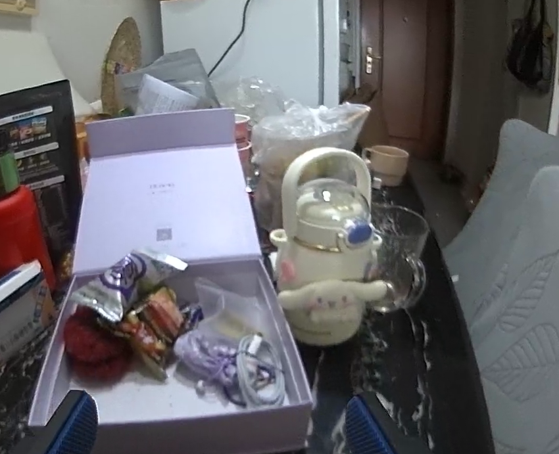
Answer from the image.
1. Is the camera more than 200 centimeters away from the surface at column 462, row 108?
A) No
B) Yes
B)
